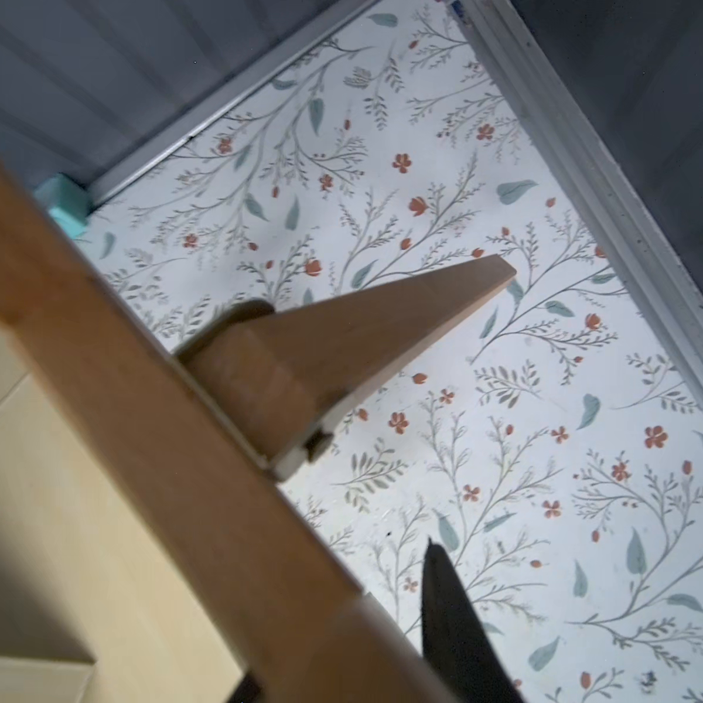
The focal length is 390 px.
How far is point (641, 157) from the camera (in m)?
0.322
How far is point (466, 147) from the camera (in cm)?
33.8
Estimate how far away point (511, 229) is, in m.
0.328
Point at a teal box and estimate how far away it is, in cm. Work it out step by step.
Location: (61, 196)
Opposite edges: (46, 180), (86, 224)
Span in the image = √((86 - 46)² + (224 - 180)²) = 59 px
Real span ≈ 5.5 cm
Distance = focal length · real span / span in the image = 390 · 5.5 / 59 = 36.4 cm
